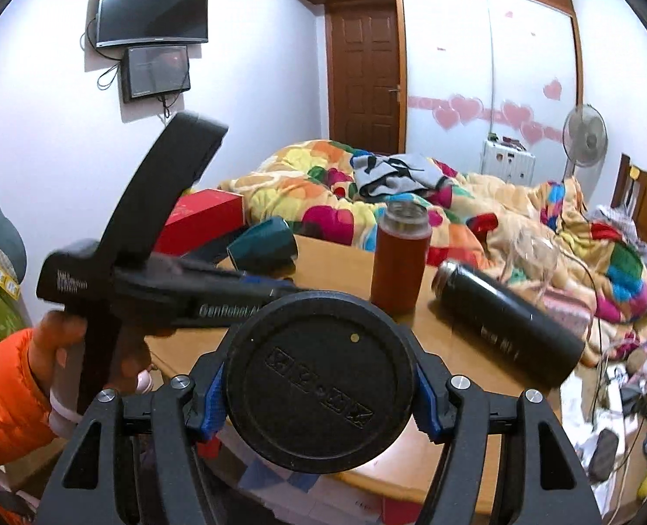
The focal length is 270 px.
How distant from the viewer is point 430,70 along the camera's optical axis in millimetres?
1585

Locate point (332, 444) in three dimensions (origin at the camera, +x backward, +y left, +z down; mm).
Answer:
(-76, -4, 62)

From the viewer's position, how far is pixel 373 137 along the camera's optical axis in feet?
8.674

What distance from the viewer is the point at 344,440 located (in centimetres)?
7.7

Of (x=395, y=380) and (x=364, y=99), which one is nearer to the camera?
(x=395, y=380)

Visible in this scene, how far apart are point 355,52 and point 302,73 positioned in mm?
638

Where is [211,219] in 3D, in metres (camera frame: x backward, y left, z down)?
(-0.630, 0.279, -0.108)

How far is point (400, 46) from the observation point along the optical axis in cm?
151.7

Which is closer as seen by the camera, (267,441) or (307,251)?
(267,441)

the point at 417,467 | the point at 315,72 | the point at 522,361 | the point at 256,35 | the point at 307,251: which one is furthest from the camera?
the point at 315,72

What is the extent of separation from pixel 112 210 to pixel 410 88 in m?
2.191

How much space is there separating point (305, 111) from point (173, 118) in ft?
8.989

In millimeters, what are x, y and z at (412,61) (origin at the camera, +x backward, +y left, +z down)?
(-1601, -717, -1582)

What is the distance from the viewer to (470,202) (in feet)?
2.383

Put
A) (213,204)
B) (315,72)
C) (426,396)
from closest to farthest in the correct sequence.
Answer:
1. (426,396)
2. (213,204)
3. (315,72)

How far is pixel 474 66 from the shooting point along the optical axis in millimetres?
1401

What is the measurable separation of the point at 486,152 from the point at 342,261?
1612 mm

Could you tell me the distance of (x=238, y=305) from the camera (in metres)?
0.118

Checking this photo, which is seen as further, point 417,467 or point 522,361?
point 522,361

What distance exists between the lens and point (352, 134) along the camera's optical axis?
2.725 meters

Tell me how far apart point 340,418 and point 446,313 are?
278mm

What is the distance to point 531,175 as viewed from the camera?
1.297 m

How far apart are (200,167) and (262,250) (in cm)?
25.4
